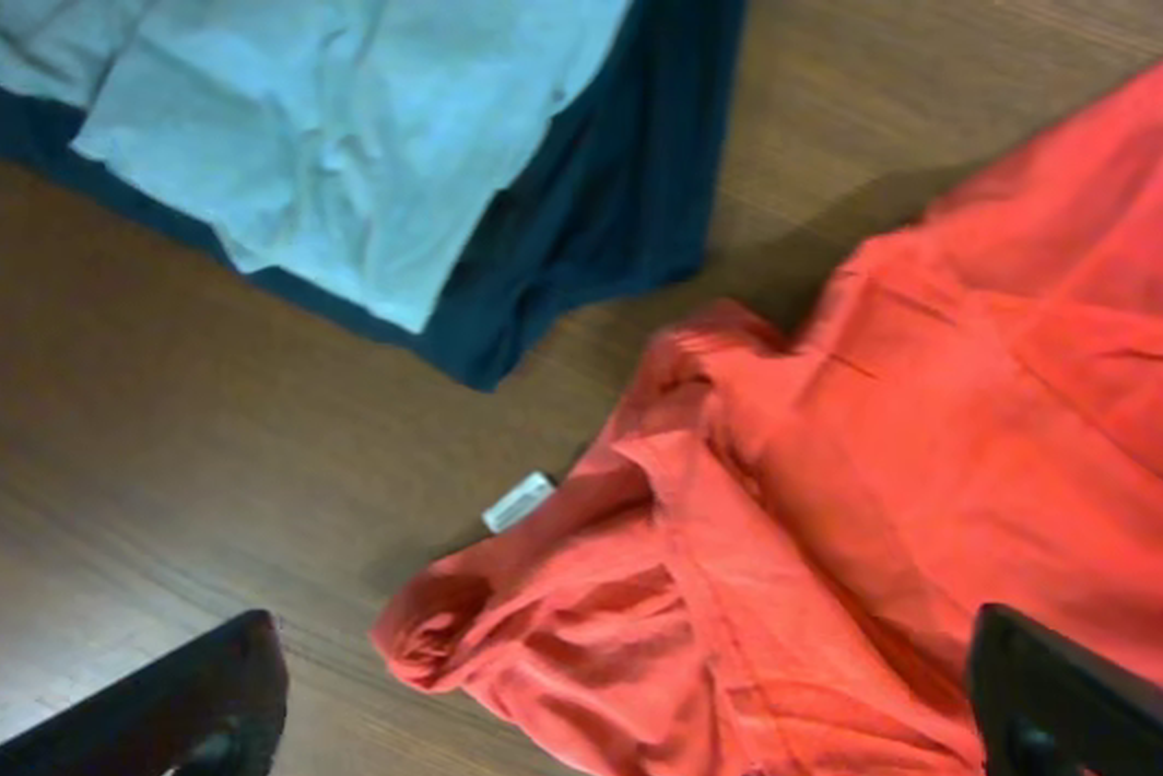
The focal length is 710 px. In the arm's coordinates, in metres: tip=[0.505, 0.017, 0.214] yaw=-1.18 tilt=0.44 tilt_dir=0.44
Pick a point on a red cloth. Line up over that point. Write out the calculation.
Red cloth: pixel (1026, 438)
Spot straight below the gripper: (642, 470)
Error right in the image ≈ 0.163 m
Error up in the image ≈ 0.014 m
Image right, in the arm's axes = (cos(yaw), sin(yaw)) = (cos(-1.18), sin(-1.18)) = (0.381, -0.925)
Image up, in the arm's axes = (-sin(yaw), cos(yaw)) = (0.925, 0.381)
Move = error right × image right + error up × image up = 0.163 × (0.381, -0.925) + 0.014 × (0.925, 0.381) = (0.075, -0.145) m
Goal = tip + move = (0.505, 0.017) + (0.075, -0.145) = (0.580, -0.128) m
Distance to move = √(0.075² + (-0.145)²) = 0.163 m
Lined up before the move (within 0.02 m)? 0.163 ≥ 0.02, so no
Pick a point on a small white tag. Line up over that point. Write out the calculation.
Small white tag: pixel (534, 488)
Spot straight below the gripper: (642, 470)
Error right in the image ≈ -0.048 m
Error up in the image ≈ -0.013 m
Image right, in the arm's axes = (cos(yaw), sin(yaw)) = (cos(-1.18), sin(-1.18)) = (0.381, -0.925)
Image up, in the arm's axes = (-sin(yaw), cos(yaw)) = (0.925, 0.381)
Move = error right × image right + error up × image up = -0.048 × (0.381, -0.925) + (-0.013) × (0.925, 0.381) = (-0.030, 0.039) m
Goal = tip + move = (0.505, 0.017) + (-0.030, 0.039) = (0.475, 0.056) m
Distance to move = √((-0.030)² + 0.039²) = 0.049 m
Lined up before the move (within 0.02 m)? 0.049 ≥ 0.02, so no
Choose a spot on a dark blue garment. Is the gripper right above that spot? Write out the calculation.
Dark blue garment: pixel (593, 230)
Spot straight below the gripper: (642, 470)
Error right in the image ≈ -0.021 m
Error up in the image ≈ 0.096 m
Image right, in the arm's axes = (cos(yaw), sin(yaw)) = (cos(-1.18), sin(-1.18)) = (0.381, -0.925)
Image up, in the arm's axes = (-sin(yaw), cos(yaw)) = (0.925, 0.381)
Move = error right × image right + error up × image up = -0.021 × (0.381, -0.925) + 0.096 × (0.925, 0.381) = (0.081, 0.056) m
Goal = tip + move = (0.505, 0.017) + (0.081, 0.056) = (0.586, 0.073) m
Distance to move = √(0.081² + 0.056²) = 0.098 m
Lined up (within 0.02 m)? 0.098 ≥ 0.02, so no
